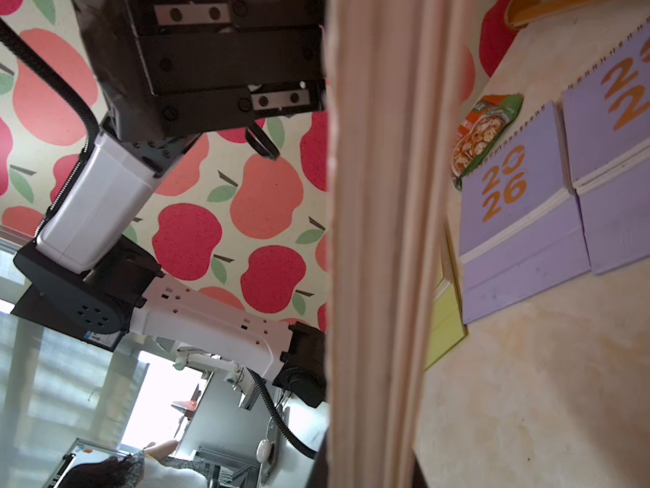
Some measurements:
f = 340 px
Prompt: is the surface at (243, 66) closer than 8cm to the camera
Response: No

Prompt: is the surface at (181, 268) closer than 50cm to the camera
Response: No

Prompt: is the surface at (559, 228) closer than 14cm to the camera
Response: No

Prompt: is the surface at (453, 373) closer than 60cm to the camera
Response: Yes

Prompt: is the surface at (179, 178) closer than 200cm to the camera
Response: Yes

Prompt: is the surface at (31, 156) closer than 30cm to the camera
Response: No

